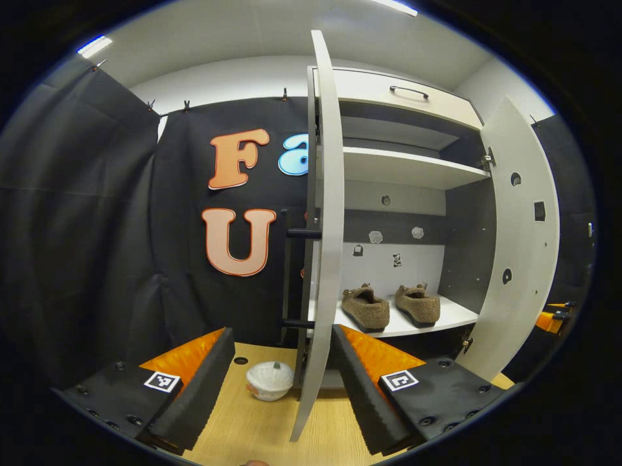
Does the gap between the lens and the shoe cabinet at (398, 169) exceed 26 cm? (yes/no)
yes
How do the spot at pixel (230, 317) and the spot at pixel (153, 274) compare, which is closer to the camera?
the spot at pixel (153, 274)
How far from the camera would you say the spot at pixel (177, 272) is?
74.2 cm
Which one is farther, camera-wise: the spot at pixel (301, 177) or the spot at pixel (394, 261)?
the spot at pixel (301, 177)
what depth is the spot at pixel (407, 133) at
61.1 cm
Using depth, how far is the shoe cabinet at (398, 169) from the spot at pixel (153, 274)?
96.8 cm
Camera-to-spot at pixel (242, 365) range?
62.0 cm
